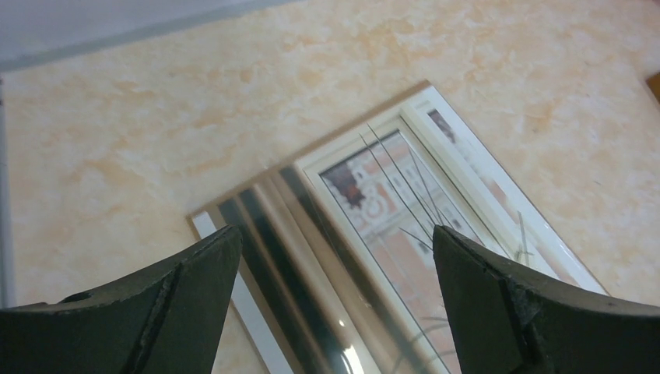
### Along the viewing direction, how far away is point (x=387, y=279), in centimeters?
31.4 centimeters

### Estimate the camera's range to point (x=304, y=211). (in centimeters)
33.2 centimeters

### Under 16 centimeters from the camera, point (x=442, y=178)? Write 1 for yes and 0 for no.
0

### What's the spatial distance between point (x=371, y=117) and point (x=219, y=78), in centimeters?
17.8 centimeters

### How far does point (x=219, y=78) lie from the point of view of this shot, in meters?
0.382 meters

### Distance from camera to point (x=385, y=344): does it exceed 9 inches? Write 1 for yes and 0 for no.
1

